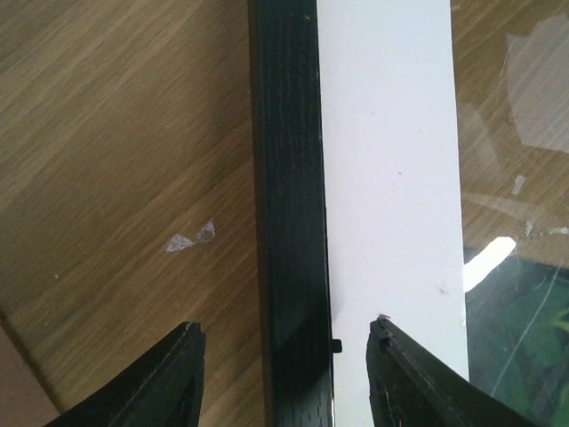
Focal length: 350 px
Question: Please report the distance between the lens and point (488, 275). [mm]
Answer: 140

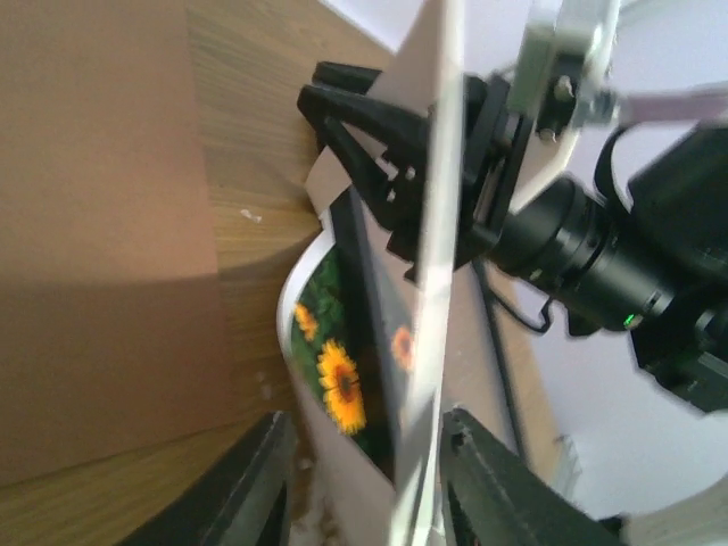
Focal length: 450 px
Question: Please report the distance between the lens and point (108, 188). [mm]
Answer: 235

